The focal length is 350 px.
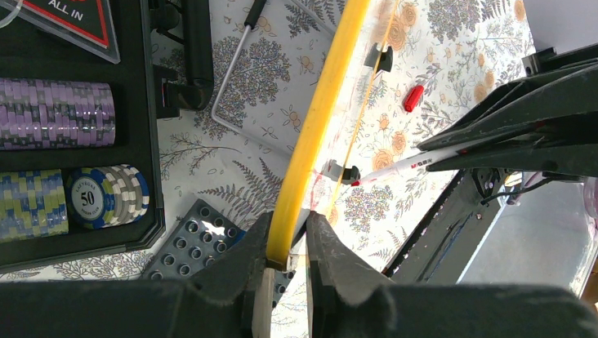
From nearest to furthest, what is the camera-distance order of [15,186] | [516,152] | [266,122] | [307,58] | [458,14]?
[15,186] < [516,152] < [266,122] < [307,58] < [458,14]

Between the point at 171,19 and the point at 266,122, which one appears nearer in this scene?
the point at 171,19

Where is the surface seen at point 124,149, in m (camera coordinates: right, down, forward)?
(-0.114, -0.012, 0.229)

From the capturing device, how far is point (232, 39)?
0.325m

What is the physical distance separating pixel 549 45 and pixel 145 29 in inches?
32.83

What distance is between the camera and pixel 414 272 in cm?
48.2

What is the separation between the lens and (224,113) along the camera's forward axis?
1.056 ft

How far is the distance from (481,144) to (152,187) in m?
0.223

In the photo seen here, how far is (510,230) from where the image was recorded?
2.106 ft

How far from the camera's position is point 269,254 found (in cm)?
10.1

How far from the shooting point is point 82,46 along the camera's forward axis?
217 mm

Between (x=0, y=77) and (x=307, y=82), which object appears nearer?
(x=0, y=77)

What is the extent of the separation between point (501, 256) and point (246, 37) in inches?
22.74

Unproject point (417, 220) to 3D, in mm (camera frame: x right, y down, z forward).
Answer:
(164, 71, 486)

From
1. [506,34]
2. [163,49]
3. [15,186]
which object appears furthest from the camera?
[506,34]

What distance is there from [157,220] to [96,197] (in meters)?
0.041

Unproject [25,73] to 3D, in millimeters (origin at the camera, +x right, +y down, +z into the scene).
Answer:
(-156, -54, 199)

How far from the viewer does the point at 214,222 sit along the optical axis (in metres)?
0.306

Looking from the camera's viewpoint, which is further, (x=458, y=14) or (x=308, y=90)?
(x=458, y=14)

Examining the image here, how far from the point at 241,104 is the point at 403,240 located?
0.286 m

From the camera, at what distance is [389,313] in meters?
0.032

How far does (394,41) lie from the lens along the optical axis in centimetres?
45.3

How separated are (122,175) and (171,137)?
3.13 inches
